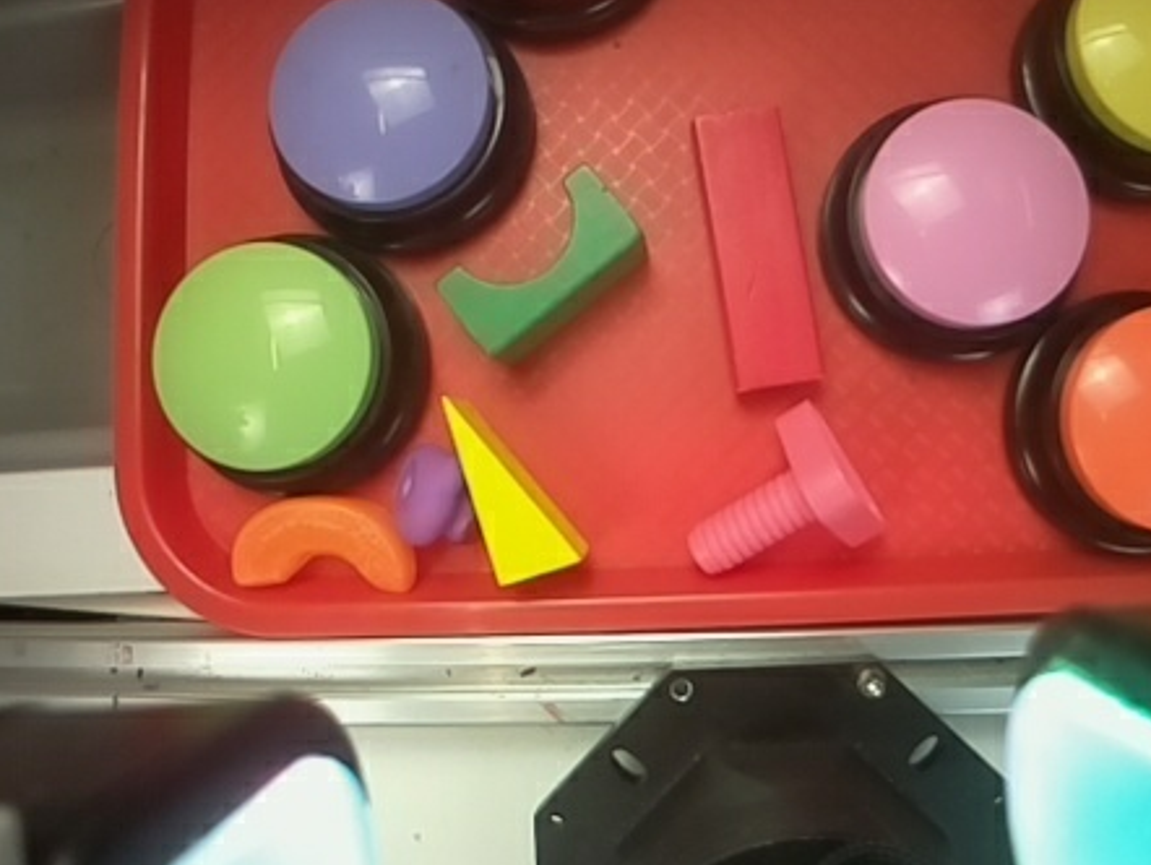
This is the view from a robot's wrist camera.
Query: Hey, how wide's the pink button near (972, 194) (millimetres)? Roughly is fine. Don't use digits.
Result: Seventy millimetres
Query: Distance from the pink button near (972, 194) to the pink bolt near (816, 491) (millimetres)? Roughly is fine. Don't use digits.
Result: One hundred three millimetres
